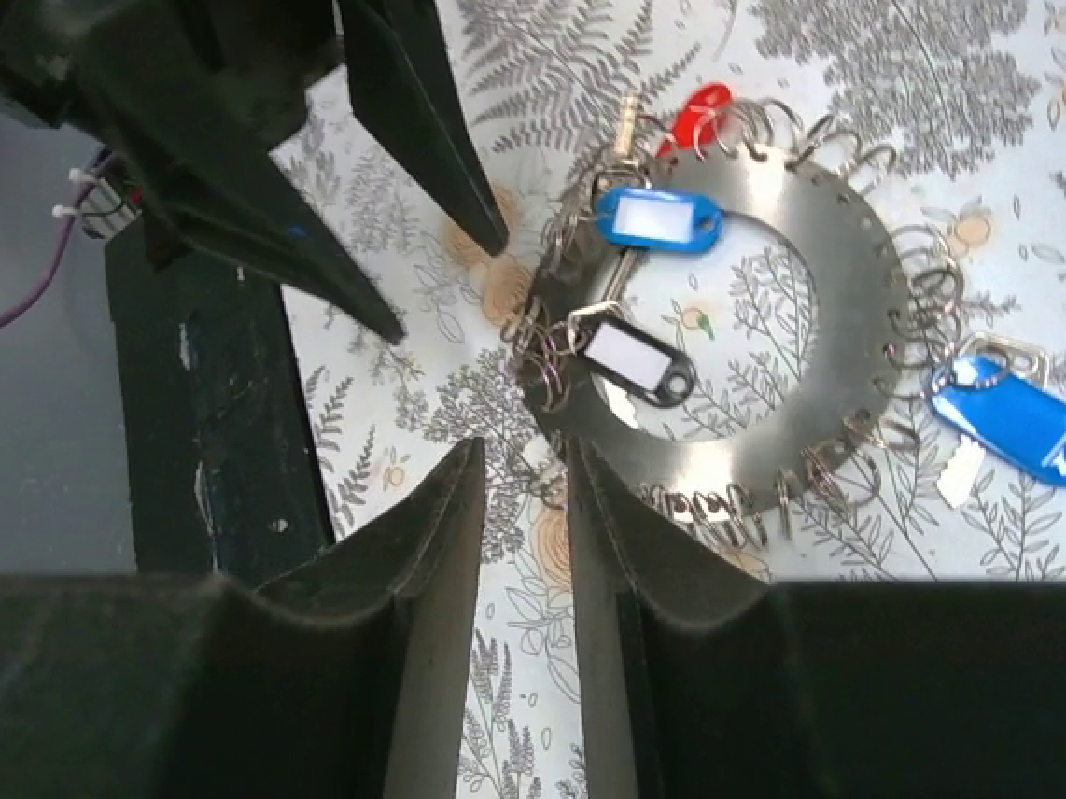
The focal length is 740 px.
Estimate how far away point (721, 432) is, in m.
0.253
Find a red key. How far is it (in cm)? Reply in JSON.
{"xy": [710, 98], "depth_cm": 29.2}
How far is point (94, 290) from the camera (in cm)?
47.0
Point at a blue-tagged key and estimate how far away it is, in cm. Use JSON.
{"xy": [1029, 426], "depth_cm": 20.6}
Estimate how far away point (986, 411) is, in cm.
21.1
